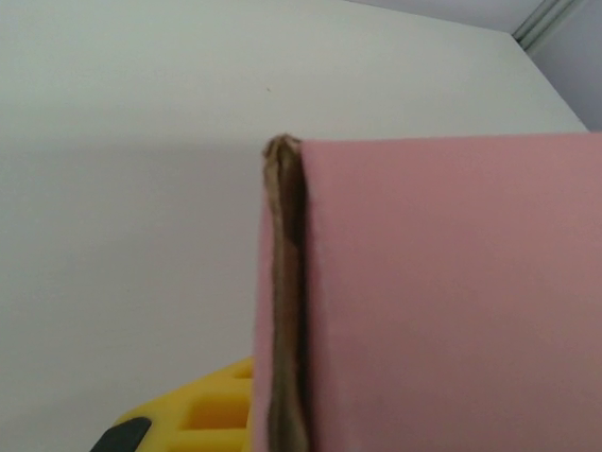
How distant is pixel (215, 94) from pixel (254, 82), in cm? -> 4.7 cm
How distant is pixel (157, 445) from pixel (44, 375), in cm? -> 18.5 cm
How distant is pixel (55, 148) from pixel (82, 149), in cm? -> 1.6 cm
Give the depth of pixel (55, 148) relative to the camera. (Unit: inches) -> 10.4 in
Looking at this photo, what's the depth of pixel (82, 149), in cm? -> 27.2 cm
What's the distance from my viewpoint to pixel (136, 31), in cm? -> 35.0 cm
